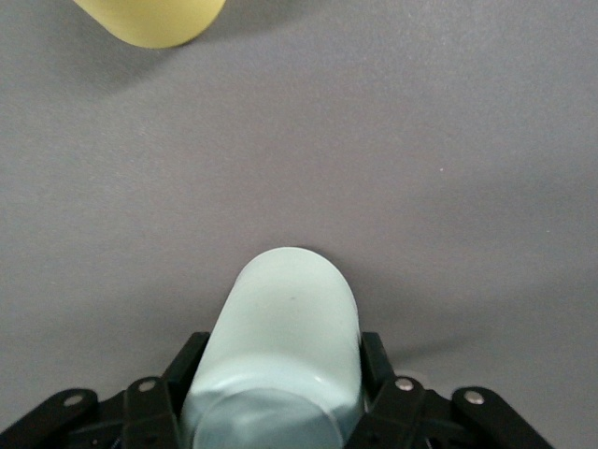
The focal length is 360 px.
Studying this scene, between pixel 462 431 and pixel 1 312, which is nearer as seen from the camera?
pixel 462 431

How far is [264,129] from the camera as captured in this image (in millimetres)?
178

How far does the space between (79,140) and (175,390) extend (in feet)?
0.446

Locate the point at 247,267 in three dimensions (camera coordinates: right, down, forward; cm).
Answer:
(-2.7, 2.1, 18.2)

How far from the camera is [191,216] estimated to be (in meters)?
0.186

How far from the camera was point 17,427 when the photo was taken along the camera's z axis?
0.309 ft

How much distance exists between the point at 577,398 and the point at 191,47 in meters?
0.271

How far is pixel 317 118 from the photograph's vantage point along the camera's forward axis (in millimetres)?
176

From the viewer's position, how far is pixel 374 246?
185mm

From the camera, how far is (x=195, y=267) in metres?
0.190

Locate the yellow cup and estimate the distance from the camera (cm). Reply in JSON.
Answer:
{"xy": [154, 18], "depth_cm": 15.0}

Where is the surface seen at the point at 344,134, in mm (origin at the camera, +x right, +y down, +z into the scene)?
(21, -45, 177)

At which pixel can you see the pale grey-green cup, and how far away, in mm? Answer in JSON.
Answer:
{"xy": [286, 327], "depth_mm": 122}

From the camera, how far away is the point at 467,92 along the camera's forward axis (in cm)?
17.2

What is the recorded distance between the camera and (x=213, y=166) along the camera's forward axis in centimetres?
18.2

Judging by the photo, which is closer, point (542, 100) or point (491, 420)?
point (491, 420)

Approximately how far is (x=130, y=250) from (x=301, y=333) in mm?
116

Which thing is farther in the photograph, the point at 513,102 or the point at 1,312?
the point at 1,312

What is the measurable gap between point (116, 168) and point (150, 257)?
0.049 meters
